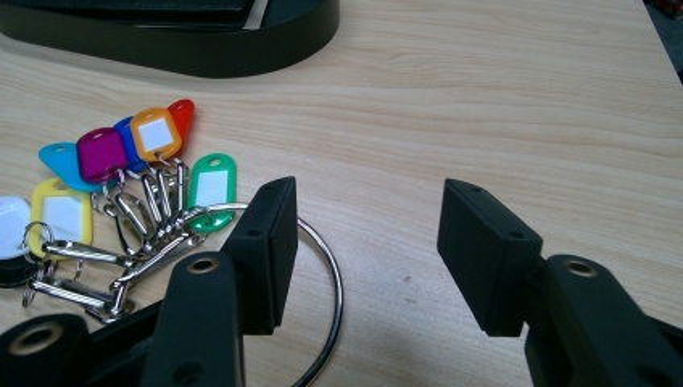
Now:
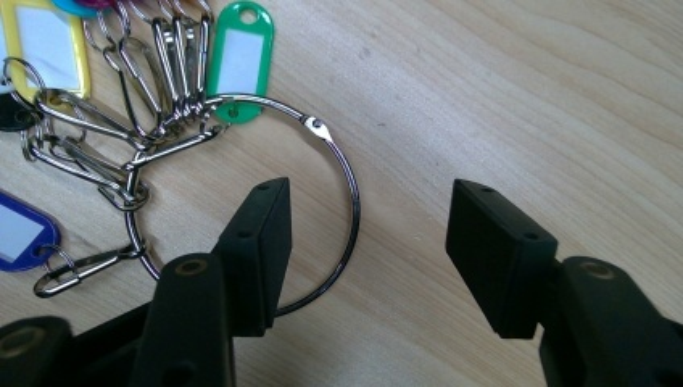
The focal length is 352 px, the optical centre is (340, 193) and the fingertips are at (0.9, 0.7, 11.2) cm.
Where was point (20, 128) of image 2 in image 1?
[23, 282]
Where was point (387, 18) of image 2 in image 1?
[319, 136]
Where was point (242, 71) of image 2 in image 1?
[213, 195]
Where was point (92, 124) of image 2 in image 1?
[89, 255]
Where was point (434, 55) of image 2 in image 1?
[362, 146]
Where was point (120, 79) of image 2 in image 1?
[116, 226]
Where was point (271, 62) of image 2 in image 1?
[236, 184]
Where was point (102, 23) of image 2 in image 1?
[106, 192]
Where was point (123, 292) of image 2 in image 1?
out of view
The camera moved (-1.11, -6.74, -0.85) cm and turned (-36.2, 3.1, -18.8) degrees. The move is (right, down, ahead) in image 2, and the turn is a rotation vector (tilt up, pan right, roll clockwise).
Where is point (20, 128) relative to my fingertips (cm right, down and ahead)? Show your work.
Same point in image 1: (23, 282)
Lens distortion: small
Without the rotation = (23, 282) rotated by (36.2, -3.1, 18.8) degrees = (-40, -88)
Shift in y = -88 - 128 = -216 px
Pixels from centre = -88 - 193 = -281 px
Depth = (focal length * move down - pixels from centre * move ahead) / shift = (352 * (-6.74) - (-281) * (-0.85)) / (-216) = (-2372.48 - 238.85) / (-216) = -2611.33 / (-216) = 12.1 cm
Right of the camera: about -11.2 cm
Down from the camera: about -2.3 cm
Offset = (right, down, depth) - fingertips = (-11.2, -2.3, 12.1) - (0.9, 0.7, 11.2) = (-12.1, -3.0, 0.9) cm
Is that point where the fingertips would close? no
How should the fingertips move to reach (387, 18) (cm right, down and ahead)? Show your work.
Same point in image 1: (319, 136)
Lens distortion: small
Without the rotation = (319, 136) rotated by (36.2, -3.1, 18.8) degrees = (362, -170)
Shift in y = -170 - 18 = -188 px
Pixels from centre = -170 - 193 = -363 px
Depth = (focal length * move down - pixels from centre * move ahead) / shift = (352 * (-6.74) - (-363) * (-0.85)) / (-188) = (-2372.48 - 308.55) / (-188) = -2681.03 / (-188) = 14.3 cm
Right of the camera = (x - centre x) * depth / focal length = (387 - 340) * 14.3 / 352 = 1.9 cm
Down from the camera = (y - centre y) * depth / focal length = (18 - 193) * 14.3 / 352 = -7.1 cm
Offset = (right, down, depth) - fingertips = (1.9, -7.1, 14.3) - (0.9, 0.7, 11.2) = (1.0, -7.8, 3.1) cm
Is that point where the fingertips would close? no
